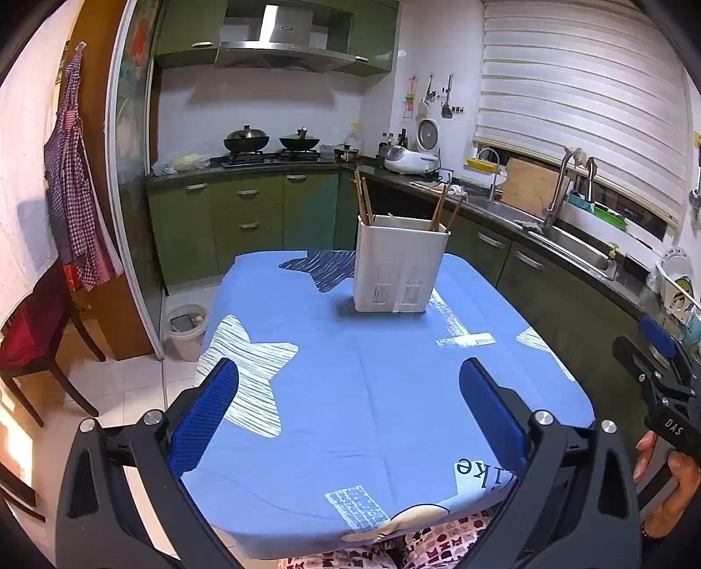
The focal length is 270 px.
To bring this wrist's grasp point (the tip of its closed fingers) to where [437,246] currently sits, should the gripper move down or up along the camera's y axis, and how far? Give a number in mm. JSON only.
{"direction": "up", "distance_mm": 99}

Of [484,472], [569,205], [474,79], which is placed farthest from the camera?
[474,79]

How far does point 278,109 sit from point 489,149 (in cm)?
161.8

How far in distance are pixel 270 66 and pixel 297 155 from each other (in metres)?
0.820

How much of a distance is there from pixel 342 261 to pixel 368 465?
473mm

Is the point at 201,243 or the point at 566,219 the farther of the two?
the point at 201,243

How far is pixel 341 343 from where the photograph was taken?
0.406 meters

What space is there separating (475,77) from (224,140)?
1.725 m

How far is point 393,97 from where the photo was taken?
1.743 m

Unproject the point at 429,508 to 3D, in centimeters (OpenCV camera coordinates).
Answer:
(8.1, 22.4, 19.4)

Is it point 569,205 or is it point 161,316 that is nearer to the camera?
point 569,205

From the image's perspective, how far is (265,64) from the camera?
1.425 m

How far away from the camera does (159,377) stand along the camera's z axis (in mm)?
1044

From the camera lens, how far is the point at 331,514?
7.46 inches

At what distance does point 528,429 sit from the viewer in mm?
61

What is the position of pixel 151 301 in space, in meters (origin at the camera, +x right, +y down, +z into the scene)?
(-1.068, 0.081, 1.183)

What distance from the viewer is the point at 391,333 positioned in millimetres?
434

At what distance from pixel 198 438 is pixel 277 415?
0.239 metres

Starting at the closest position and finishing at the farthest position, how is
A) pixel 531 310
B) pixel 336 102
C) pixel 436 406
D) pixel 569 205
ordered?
pixel 436 406, pixel 531 310, pixel 569 205, pixel 336 102

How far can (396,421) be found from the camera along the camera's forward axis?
0.960ft

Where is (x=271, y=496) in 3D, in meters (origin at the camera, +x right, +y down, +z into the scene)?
(-0.076, 0.206, 0.199)

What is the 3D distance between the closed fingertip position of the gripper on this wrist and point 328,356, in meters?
0.258

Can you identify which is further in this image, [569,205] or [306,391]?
[569,205]

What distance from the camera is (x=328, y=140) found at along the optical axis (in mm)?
2146

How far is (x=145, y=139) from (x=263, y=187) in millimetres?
913

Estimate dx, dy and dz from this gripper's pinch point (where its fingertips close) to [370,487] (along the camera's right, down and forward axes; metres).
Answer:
(0.023, 0.170, 0.088)

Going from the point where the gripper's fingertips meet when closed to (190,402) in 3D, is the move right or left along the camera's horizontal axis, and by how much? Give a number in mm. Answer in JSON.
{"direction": "left", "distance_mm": 53}
